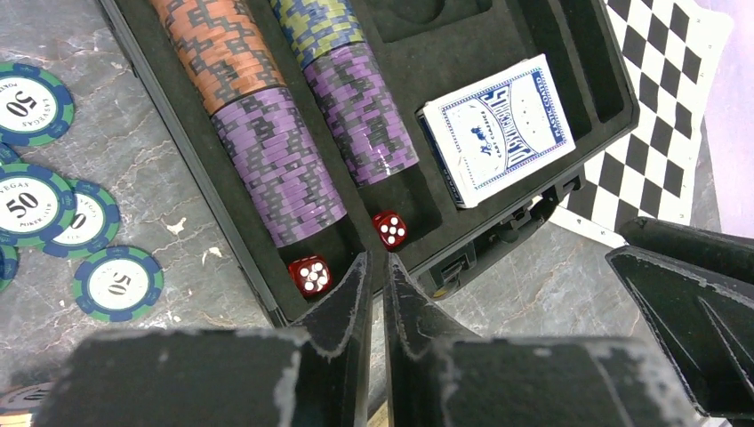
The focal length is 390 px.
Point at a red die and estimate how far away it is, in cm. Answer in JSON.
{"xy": [307, 270], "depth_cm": 19.7}
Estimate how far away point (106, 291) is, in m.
0.199
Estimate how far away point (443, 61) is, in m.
0.232
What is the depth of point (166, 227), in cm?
21.5
